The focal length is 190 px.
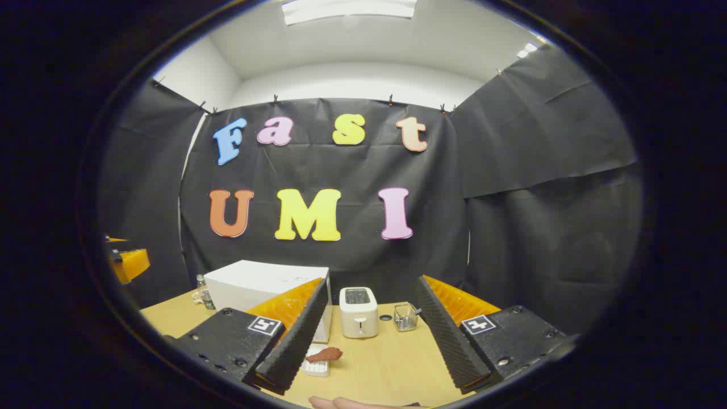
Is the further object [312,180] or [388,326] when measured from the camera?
[312,180]

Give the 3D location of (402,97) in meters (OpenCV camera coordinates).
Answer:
(0.279, -0.952, 1.132)

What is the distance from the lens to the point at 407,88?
1163 millimetres

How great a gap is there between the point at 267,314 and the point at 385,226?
0.89 meters

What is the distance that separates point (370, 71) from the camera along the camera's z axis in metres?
1.19

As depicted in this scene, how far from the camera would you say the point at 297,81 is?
1041 mm

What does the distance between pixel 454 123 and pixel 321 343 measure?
1551 millimetres

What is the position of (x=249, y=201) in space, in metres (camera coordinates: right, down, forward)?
(-0.658, -0.042, 0.880)

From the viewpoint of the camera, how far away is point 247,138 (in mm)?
901

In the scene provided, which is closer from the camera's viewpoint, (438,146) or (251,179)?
(251,179)

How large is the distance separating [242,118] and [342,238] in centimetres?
114.2

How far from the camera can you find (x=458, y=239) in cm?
95.1

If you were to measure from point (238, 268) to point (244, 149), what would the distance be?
79.5cm

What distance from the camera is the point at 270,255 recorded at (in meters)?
0.86

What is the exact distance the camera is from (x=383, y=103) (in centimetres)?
109.0

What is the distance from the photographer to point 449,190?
100.4 cm

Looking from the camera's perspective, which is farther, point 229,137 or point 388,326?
point 229,137
